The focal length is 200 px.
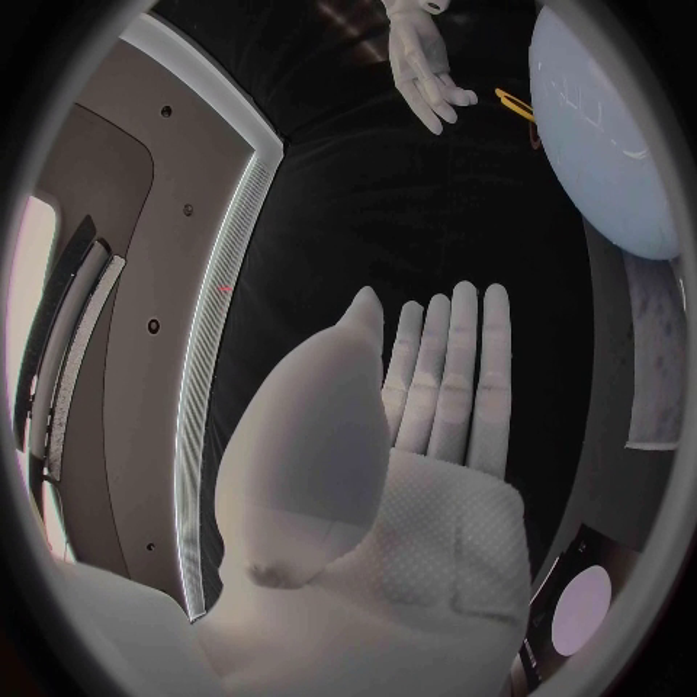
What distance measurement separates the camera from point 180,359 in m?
0.964

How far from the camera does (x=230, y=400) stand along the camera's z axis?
3.435 ft

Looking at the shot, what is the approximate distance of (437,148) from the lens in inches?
26.05

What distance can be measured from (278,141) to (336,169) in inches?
26.42

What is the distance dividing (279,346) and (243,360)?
1.011 feet

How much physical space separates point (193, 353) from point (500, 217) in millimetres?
1653

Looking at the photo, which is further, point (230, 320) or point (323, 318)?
point (230, 320)

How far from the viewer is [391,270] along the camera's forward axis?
69.3 centimetres

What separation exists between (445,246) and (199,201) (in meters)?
1.337

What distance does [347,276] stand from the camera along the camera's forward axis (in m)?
0.781

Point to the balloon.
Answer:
(603, 122)

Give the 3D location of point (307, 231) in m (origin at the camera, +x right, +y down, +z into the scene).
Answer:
(-0.224, -0.481, 0.942)

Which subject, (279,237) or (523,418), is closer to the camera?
(523,418)

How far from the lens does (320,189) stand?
3.147 feet

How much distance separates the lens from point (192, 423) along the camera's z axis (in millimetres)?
1059

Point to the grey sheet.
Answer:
[655, 365]

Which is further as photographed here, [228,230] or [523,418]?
[228,230]

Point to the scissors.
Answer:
(511,102)

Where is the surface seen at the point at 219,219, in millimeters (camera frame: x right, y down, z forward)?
(-837, -658, 1011)

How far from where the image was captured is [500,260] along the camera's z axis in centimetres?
51.1
